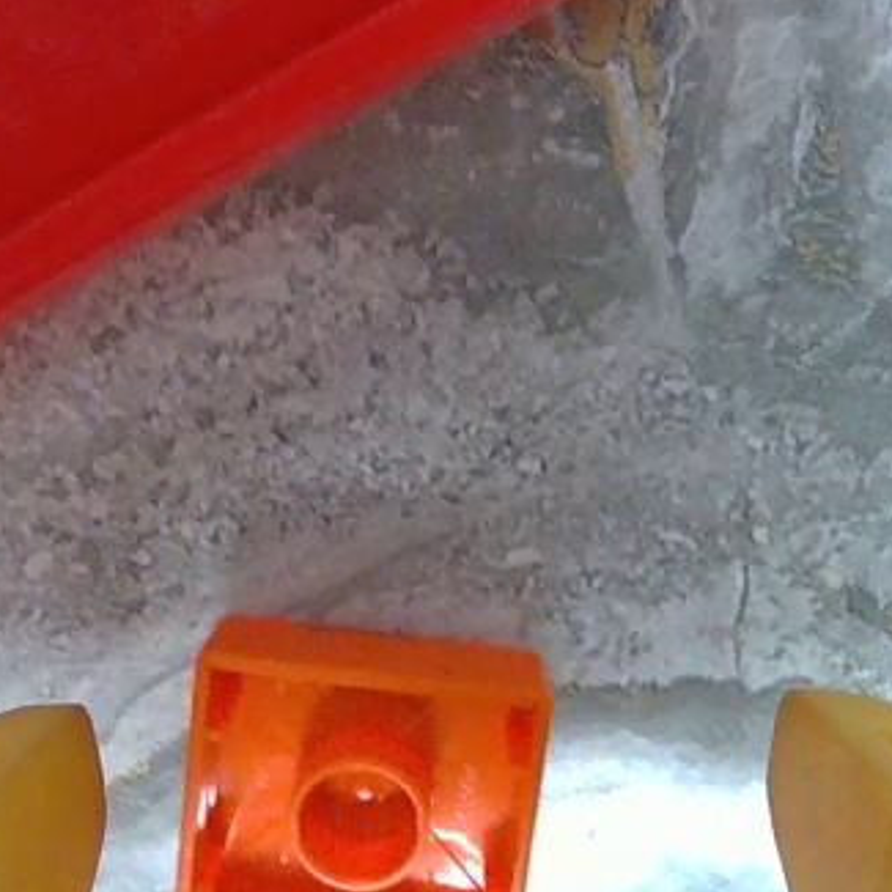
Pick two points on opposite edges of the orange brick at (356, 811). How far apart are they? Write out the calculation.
True span ≈ 3.2 cm
Endpoints: (186, 793), (532, 830)
Span in pixels = √((532 − 186)² + (830 − 793)²) = 348 px
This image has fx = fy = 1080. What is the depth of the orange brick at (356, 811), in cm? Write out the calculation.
Depth = focal length × true span / span in pixels = 1080 × 3.2 / 348 = 9.9 cm
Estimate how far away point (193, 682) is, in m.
0.109
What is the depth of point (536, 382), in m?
0.104
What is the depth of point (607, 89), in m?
0.101
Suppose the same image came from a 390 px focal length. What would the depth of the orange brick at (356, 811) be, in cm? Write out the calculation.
Depth = focal length × true span / span in pixels = 390 × 3.2 / 348 = 3.6 cm
